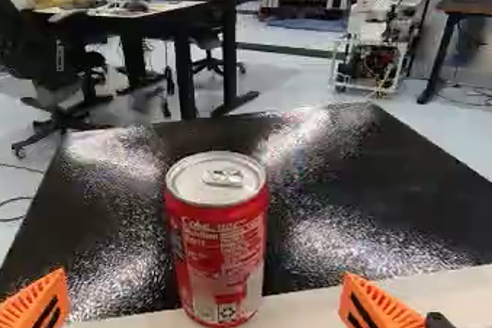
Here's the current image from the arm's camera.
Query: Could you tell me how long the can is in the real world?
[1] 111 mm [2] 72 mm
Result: 1
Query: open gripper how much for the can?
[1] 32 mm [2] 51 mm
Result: 2
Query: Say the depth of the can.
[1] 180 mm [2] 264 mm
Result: 1
